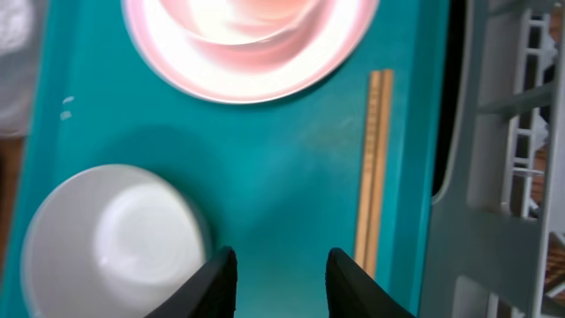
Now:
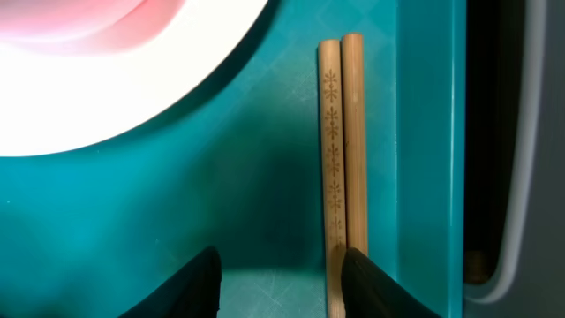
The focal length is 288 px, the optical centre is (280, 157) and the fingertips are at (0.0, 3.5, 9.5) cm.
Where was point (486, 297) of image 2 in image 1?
[436, 199]
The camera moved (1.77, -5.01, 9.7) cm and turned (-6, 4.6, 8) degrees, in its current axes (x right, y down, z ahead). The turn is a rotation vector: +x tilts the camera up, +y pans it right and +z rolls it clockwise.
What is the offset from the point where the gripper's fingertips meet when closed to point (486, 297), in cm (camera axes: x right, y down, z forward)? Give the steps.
Match in image 1: (436, 199)
Lens distortion: small
With the camera's turn undone = (436, 199) rotated by (6, -4.6, -8) degrees = (409, 148)
Shift in y = 148 - 297 = -149 px
Pixels from centre = 148 - 157 = -9 px
Depth = (focal length · move down - pixels from centre · move ahead) / shift = (288 · (-5.01) - (-9) · 9.7) / (-149) = (-1442.88 - (-87.3)) / (-149) = -1355.58 / (-149) = 9.1 cm
Right of the camera ≈ 6.6 cm
Down from the camera ≈ 4.5 cm
Offset = (right, down, depth) - fingertips = (6.6, 4.5, 9.1) - (0.0, 3.5, 9.5) = (6.6, 1.0, -0.4) cm
Would the fingertips close on that exact spot? no
